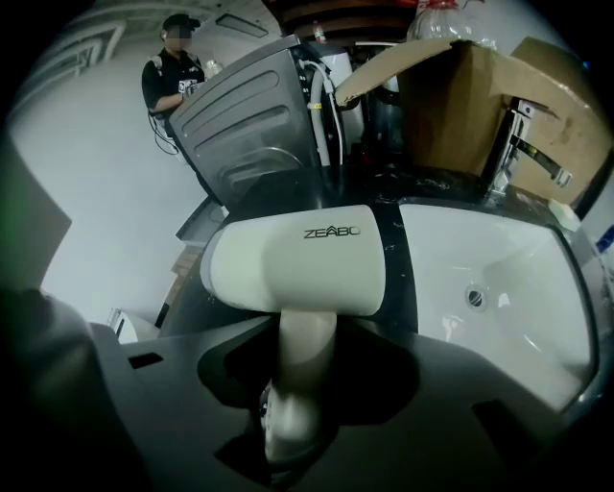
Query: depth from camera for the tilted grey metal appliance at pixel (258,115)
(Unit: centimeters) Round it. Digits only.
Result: 31
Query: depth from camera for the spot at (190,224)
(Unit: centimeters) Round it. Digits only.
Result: 146
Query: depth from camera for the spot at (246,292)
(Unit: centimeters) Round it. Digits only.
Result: 8
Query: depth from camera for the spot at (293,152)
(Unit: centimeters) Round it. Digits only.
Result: 39
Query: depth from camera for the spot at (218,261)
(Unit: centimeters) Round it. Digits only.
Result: 8
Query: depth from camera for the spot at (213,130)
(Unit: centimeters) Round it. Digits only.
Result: 36
